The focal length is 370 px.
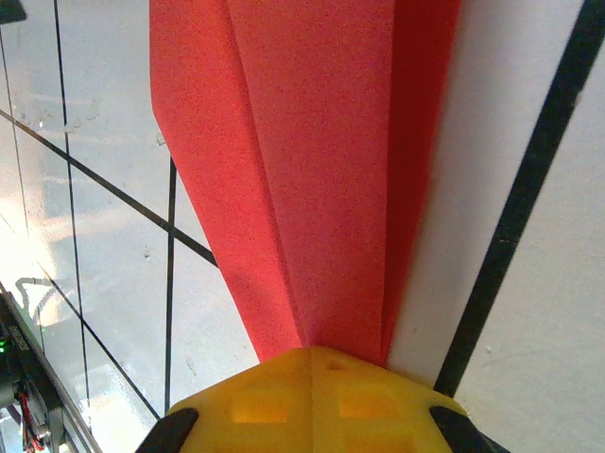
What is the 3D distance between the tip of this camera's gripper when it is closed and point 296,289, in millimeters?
21

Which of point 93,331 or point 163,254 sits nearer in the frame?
point 163,254

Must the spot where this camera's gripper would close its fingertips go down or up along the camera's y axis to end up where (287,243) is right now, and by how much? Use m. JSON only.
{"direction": "up", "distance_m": 0.031}

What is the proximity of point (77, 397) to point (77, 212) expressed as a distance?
16.3 centimetres

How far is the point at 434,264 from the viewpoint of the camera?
6.9 cm

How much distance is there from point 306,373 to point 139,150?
104 millimetres

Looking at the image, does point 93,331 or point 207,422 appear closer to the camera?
point 207,422

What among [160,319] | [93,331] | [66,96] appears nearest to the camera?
[160,319]

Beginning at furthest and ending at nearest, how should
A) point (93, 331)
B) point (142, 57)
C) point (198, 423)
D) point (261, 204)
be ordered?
point (93, 331), point (142, 57), point (261, 204), point (198, 423)

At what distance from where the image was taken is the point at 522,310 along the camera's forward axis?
0.06m

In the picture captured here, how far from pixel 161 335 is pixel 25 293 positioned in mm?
252

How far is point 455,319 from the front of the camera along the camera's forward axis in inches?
2.71

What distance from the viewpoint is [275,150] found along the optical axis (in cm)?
8.1

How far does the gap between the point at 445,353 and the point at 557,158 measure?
1.55 inches

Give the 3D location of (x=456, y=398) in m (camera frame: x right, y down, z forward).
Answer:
(0.030, 0.032, 0.071)

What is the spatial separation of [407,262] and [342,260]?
0.01m

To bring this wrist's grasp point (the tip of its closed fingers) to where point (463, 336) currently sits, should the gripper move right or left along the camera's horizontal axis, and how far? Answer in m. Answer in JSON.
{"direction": "right", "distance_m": 0.028}

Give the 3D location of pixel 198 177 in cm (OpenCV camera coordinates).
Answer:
(-3.0, -1.5, 10.8)

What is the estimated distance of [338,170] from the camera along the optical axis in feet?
0.24

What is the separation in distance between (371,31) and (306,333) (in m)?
0.07

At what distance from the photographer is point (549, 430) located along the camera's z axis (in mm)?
61

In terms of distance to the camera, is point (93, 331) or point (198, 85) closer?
point (198, 85)

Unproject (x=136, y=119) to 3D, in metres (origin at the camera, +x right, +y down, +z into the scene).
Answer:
(-0.060, -0.040, 0.134)

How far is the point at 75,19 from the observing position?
0.15 meters

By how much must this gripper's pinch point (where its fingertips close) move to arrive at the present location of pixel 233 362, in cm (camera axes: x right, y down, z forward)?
(-2.5, 0.9, 2.9)

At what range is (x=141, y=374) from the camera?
17.8 centimetres

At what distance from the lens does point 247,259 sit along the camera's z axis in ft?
0.33
